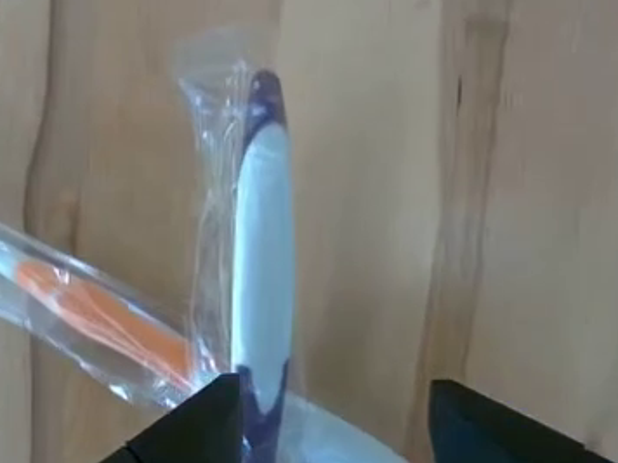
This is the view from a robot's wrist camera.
In the plane perpendicular to the gripper's axis, the tool must move to align with the orange toothbrush near (x=73, y=314) by 6.2 centimetres left and 0.6 centimetres up.
Straight-line range from the fingertips to the purple toothbrush near (x=261, y=262): 3.2 centimetres.
The distance between the camera and the orange toothbrush near (x=73, y=314) comes out to 13.6 centimetres.
